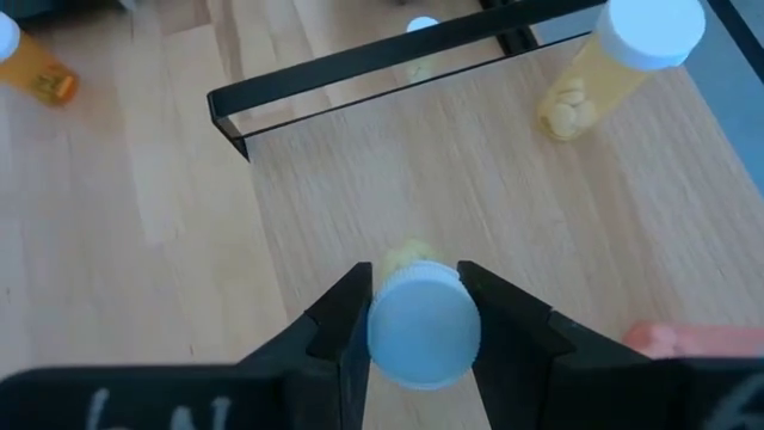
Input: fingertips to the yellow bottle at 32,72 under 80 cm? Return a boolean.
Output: true
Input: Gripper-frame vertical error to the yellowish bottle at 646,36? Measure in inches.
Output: 2.6 up
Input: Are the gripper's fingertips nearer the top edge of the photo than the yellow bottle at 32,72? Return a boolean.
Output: false
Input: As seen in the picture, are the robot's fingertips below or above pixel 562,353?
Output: above
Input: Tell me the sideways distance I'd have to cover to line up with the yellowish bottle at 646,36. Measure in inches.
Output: 2.6 right
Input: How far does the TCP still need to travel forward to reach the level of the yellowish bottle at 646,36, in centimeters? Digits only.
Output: 2.3
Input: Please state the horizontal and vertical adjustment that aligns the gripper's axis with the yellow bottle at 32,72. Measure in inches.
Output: 11.3 left, 2.2 up
